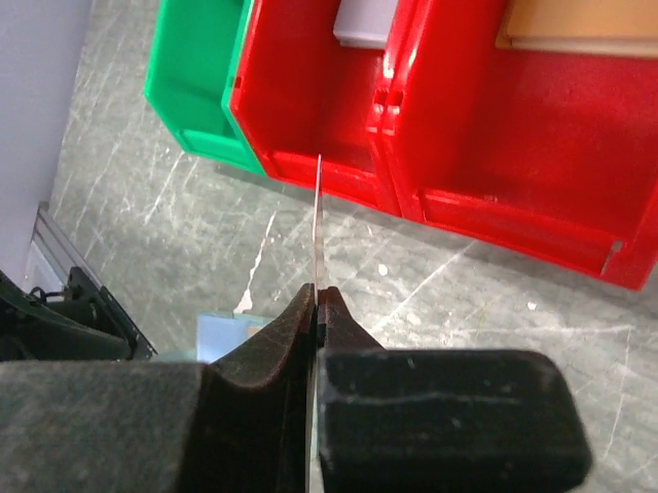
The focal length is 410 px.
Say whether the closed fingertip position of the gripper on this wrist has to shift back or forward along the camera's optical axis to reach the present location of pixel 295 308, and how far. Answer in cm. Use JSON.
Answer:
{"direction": "back", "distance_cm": 3.2}

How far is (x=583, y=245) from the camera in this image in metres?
0.175

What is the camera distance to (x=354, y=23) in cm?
27.9

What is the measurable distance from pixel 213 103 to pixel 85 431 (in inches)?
15.22

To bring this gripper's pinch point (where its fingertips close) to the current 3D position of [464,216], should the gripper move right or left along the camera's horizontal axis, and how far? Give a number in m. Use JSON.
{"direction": "right", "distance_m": 0.069}

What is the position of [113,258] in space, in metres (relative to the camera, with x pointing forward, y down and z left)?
(0.527, 0.019, 0.293)

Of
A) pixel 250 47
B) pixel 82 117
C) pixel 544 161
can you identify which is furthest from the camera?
pixel 82 117

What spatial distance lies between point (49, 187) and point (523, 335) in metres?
0.760

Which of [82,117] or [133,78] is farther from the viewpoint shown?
[82,117]

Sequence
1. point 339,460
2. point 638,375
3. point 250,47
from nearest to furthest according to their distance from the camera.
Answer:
point 339,460 < point 638,375 < point 250,47

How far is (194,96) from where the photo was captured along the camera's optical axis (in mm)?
360

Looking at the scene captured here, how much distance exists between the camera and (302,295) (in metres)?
0.132

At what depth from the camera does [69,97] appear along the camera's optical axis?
63.8 cm

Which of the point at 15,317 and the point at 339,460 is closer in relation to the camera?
the point at 339,460

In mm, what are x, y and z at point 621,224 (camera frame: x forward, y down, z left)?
(200, -10, -142)

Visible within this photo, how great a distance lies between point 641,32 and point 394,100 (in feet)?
0.403

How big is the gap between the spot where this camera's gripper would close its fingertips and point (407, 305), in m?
0.133

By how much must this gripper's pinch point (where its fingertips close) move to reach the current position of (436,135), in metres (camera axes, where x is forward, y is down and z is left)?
(0.071, -0.076, -0.057)

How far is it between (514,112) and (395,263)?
4.64 inches

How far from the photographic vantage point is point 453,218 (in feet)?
0.704

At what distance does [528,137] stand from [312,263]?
6.96 inches

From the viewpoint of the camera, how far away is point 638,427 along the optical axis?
19.4 cm

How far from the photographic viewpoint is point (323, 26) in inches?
11.43

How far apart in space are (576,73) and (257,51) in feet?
0.619

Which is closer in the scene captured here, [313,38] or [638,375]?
[638,375]

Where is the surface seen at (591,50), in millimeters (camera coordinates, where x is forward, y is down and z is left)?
(205, -99, -131)

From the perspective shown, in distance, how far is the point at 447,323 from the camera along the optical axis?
25.3 cm
